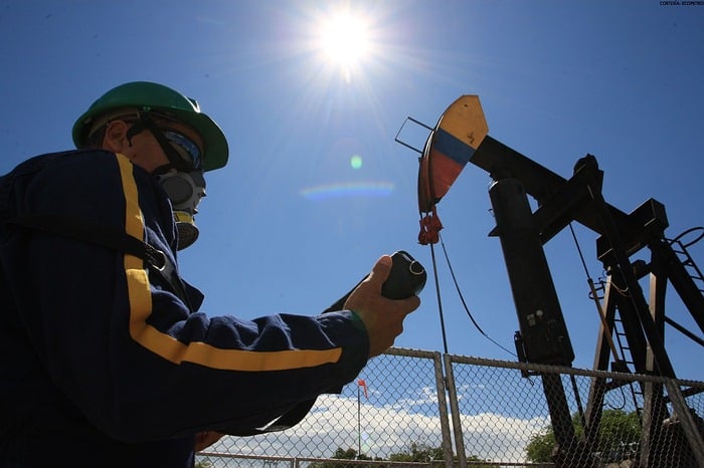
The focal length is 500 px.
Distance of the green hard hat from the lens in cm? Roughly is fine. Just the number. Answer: 90
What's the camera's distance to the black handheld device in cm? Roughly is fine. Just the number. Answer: 63
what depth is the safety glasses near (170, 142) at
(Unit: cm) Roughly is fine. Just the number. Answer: 88
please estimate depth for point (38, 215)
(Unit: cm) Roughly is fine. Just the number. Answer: 51
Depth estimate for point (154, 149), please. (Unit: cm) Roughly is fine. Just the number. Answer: 83
